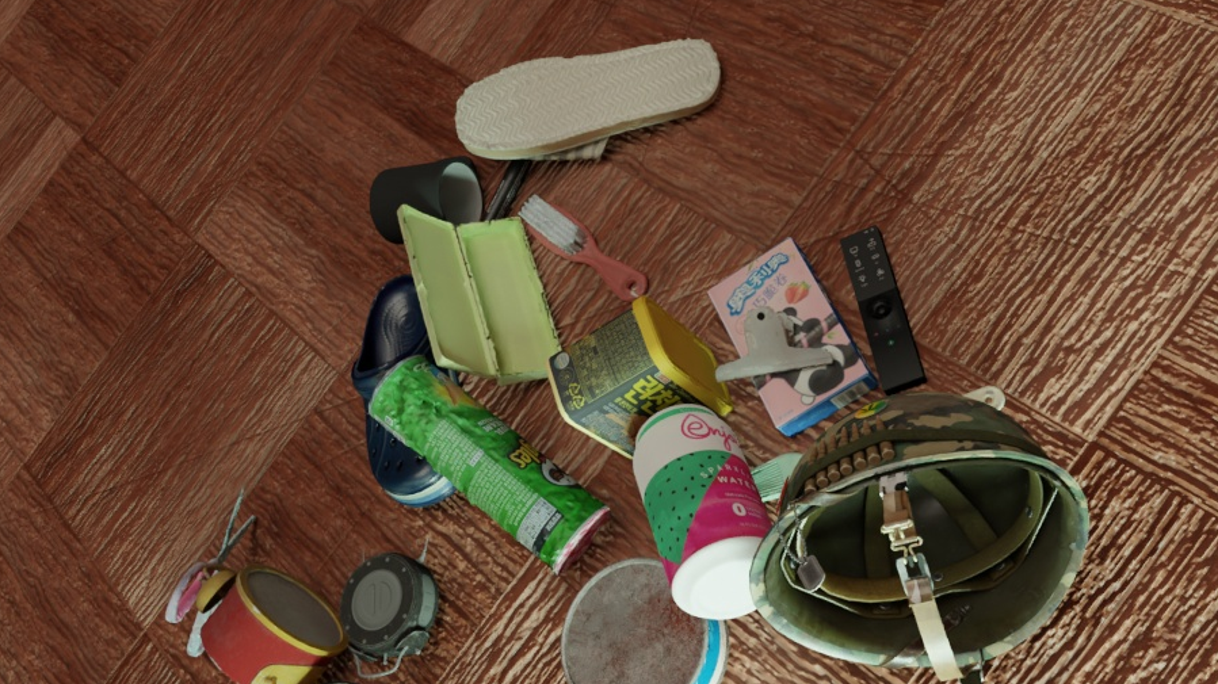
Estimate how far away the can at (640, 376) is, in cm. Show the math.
Opposite edges: (560, 417), (713, 353)
Actual size across the line of sight ≈ 13.8 cm
Size in pixels = √((713 − 560)² + (417 − 353)²) = 166 px
Focal length ≈ 1240 px
Depth = focal length × actual size ÷ size in pixels = 1240 × 13.8 ÷ 166 = 103.1 cm
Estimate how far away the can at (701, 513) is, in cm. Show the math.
Opposite edges: (673, 406), (739, 617)
Actual size across the line of sight ≈ 17.2 cm
Size in pixels = √((739 − 673)² + (617 − 406)²) = 221 px
Depth = focal length × actual size ÷ size in pixels = 1240 × 17.2 ÷ 221 = 96.5 cm
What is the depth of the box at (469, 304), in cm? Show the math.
Opposite edges: (399, 208), (545, 378)
Actual size across the line of sight ≈ 21.0 cm
Size in pixels = √((545 − 399)² + (378 − 208)²) = 224 px
Depth = focal length × actual size ÷ size in pixels = 1240 × 21.0 ÷ 224 = 116.2 cm
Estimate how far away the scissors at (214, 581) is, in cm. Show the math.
Opposite edges: (243, 490), (189, 655)
Actual size across the line of sight ≈ 16.9 cm
Size in pixels = √((243 − 189)² + (655 − 490)²) = 174 px
Depth = focal length × actual size ÷ size in pixels = 1240 × 16.9 ÷ 174 = 120.4 cm
